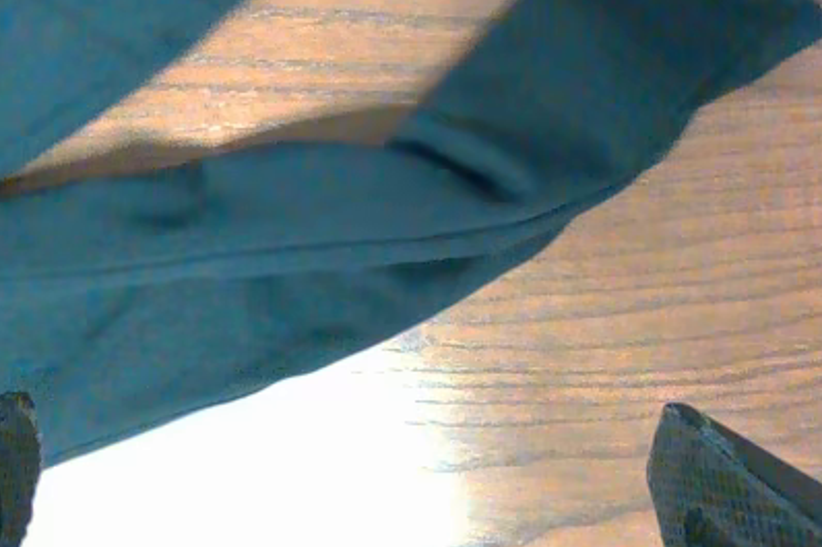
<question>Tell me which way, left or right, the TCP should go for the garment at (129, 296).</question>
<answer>left</answer>
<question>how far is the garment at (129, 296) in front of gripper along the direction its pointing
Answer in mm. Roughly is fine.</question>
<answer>150 mm</answer>
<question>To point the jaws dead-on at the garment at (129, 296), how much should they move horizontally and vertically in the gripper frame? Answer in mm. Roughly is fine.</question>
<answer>left 85 mm, down 68 mm</answer>
